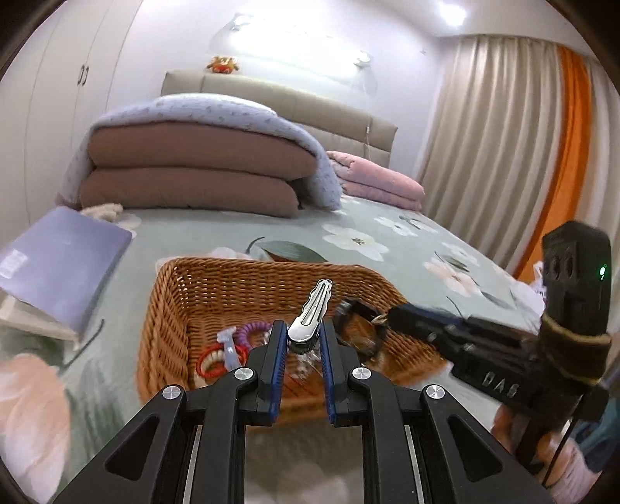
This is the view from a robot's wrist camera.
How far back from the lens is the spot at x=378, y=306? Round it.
about 32 centimeters
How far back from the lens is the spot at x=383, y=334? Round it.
about 23 centimeters
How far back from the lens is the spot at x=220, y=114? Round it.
about 47 centimeters
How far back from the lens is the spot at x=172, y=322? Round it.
about 19 centimeters
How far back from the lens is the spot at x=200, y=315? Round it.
about 25 centimeters
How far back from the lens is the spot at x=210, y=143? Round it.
about 49 centimeters
